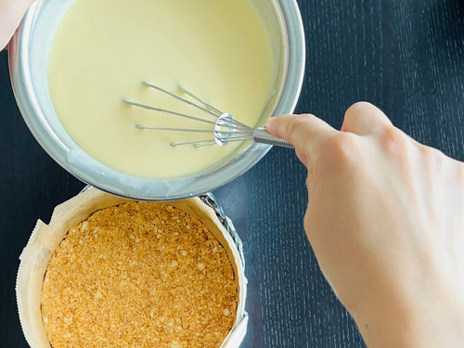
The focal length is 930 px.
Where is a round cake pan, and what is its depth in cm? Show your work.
Position in the image: (36, 277)
Opposite edges: (18, 278), (246, 323)
Apparent size = sqrt((246 - 18)**2 + (323 - 278)**2) = 232 px
Real size ~ 16.4 cm
Distance from the camera = focal length * real size / apparent size = 930 * 16.4 / 232 = 65.7 cm
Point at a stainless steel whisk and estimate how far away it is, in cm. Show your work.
Position in the image: (218, 122)
Opposite edges: (123, 100), (292, 147)
Apparent size = sqrt((292 - 123)**2 + (147 - 100)**2) = 175 px
Real size ~ 11.1 cm
Distance from the camera = focal length * real size / apparent size = 930 * 11.1 / 175 = 59.0 cm
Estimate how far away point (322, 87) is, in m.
0.70
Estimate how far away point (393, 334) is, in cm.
49.9
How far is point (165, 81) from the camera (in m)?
0.61
